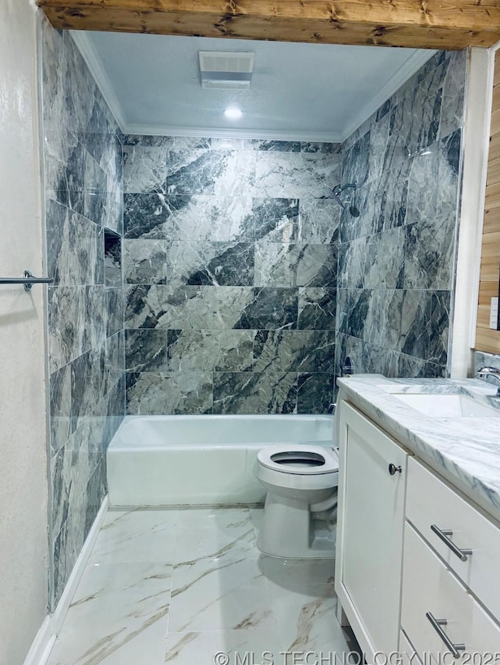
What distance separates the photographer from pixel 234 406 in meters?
3.75

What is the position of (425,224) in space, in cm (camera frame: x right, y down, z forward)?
(83, -51, 228)

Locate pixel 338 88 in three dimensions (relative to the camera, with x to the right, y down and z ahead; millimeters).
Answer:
(519, -1428, 2821)

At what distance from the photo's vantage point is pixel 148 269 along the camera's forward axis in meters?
3.59

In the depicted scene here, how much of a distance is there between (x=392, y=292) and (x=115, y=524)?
2.04 metres

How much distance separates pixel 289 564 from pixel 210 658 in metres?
0.70

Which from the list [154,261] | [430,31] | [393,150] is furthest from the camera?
[154,261]

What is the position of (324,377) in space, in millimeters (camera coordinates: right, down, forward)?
(593, 361, 3814)

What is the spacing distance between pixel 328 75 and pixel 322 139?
3.28 ft

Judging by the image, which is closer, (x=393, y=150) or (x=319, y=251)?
(x=393, y=150)

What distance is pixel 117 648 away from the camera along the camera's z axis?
1784 millimetres

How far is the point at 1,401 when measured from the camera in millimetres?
1356

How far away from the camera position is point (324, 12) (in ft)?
5.57

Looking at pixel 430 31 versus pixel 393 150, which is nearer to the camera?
pixel 430 31

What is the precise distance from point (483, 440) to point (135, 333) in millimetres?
2857

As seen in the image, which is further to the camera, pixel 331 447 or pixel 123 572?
pixel 331 447

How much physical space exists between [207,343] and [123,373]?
26.3 inches

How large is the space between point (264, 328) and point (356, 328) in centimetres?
75

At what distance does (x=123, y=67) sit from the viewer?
2566 millimetres

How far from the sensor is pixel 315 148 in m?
3.64

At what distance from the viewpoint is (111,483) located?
2.94 metres

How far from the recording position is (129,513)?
288cm

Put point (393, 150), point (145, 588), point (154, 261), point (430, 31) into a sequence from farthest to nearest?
1. point (154, 261)
2. point (393, 150)
3. point (145, 588)
4. point (430, 31)
